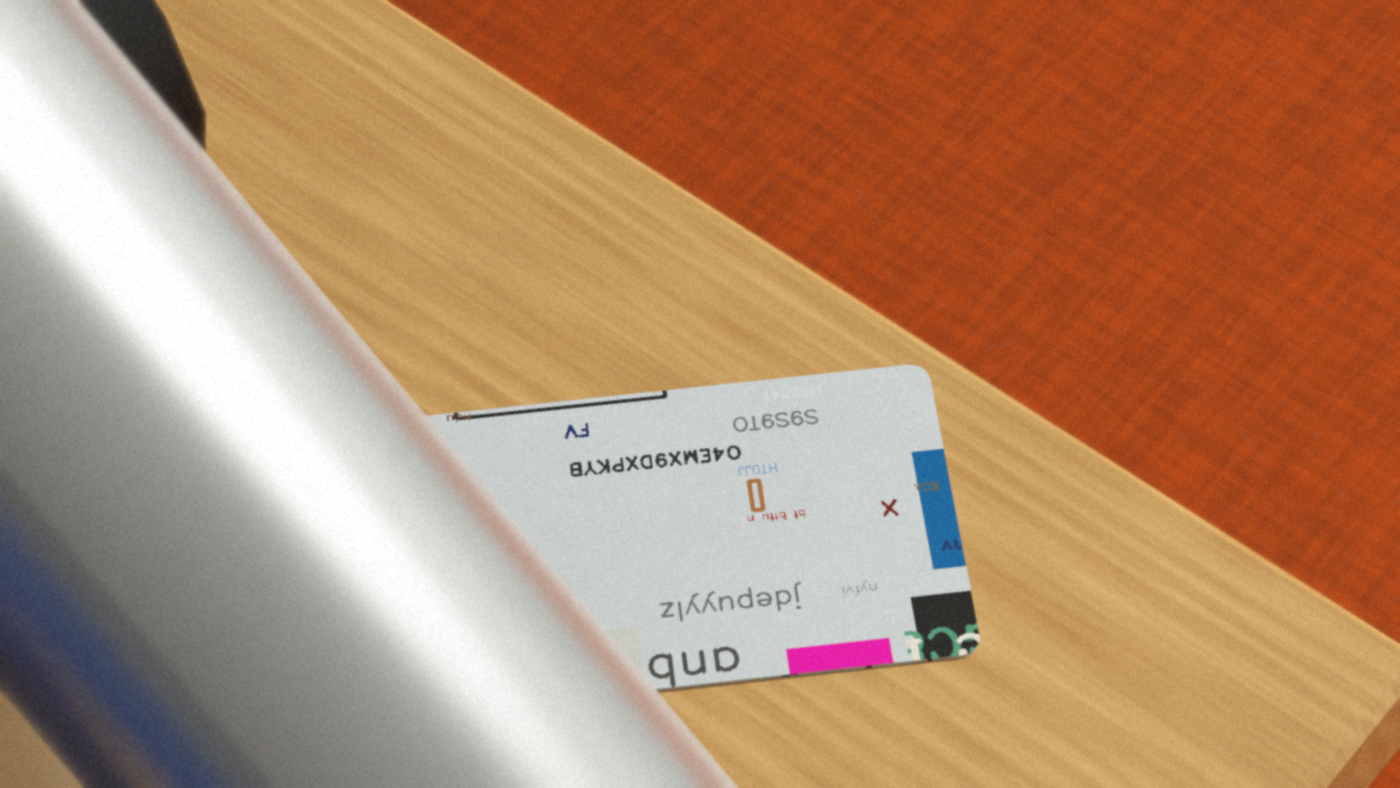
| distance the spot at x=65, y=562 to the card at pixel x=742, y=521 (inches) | 9.6 |
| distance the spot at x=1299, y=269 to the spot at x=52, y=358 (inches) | 54.7 |
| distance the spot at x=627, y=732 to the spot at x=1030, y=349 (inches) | 51.8 |
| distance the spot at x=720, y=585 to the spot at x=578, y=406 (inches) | 1.6 |
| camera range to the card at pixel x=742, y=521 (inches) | 19.6 |
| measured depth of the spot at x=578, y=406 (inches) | 20.1 |
